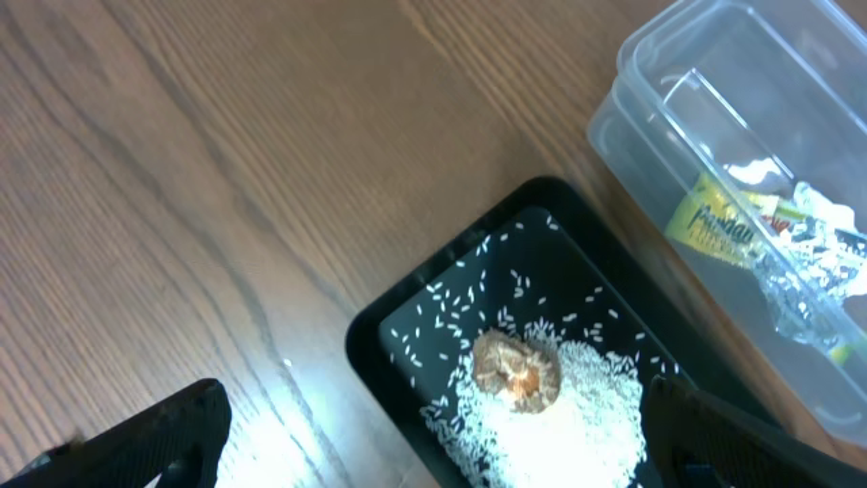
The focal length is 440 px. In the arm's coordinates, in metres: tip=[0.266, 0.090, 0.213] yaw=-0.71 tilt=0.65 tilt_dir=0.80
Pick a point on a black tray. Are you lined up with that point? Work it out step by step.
Black tray: at (564, 251)
Going straight down, the gripper lands at: (419, 350)
Gap right in the image ≈ 0.106 m
Gap up in the image ≈ 0.074 m
Image right, in the arm's axes = (cos(yaw), sin(yaw)) = (cos(-0.71), sin(-0.71)) = (0.758, -0.652)
Image up, in the arm's axes = (-sin(yaw), cos(yaw)) = (0.652, 0.758)
Move = gap right × image right + gap up × image up = 0.106 × (0.758, -0.652) + 0.074 × (0.652, 0.758) = (0.129, -0.013) m
Target = tip + move = (0.266, 0.090) + (0.129, -0.013) = (0.395, 0.077) m
Distance to move = √(0.129² + (-0.013)²) = 0.130 m
Lined up (within 0.02 m)? 0.130 ≥ 0.02, so no
